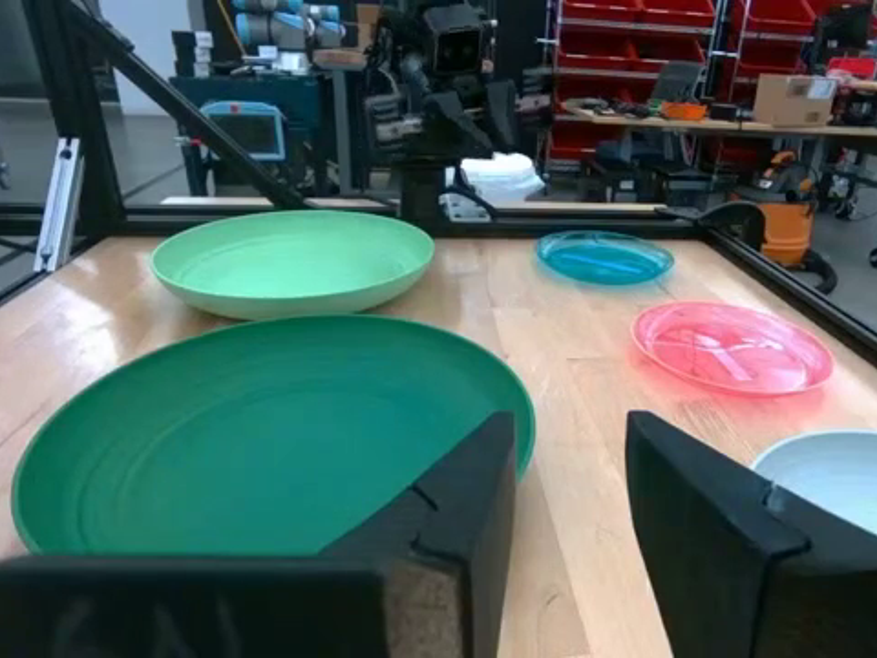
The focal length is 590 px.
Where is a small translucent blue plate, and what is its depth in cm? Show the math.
Location: (607, 258)
Edge pixels: (537, 252), (673, 264)
Size in the image = √((673 - 537)² + (264 - 252)²) = 137 px
Physical size ≈ 15.1 cm
Distance from the camera = focal length · physical size / size in the image = 590 · 15.1 / 137 = 65.0 cm
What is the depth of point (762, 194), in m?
3.135
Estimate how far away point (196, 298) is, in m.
0.459
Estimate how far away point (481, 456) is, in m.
0.084
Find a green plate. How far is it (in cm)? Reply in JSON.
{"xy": [238, 446], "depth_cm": 34.1}
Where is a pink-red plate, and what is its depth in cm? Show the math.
Location: (724, 346)
Edge pixels: (636, 322), (830, 375)
Size in the image = √((830 - 636)² + (375 - 322)²) = 201 px
Physical size ≈ 15.8 cm
Distance from the camera = focal length · physical size / size in the image = 590 · 15.8 / 201 = 46.4 cm
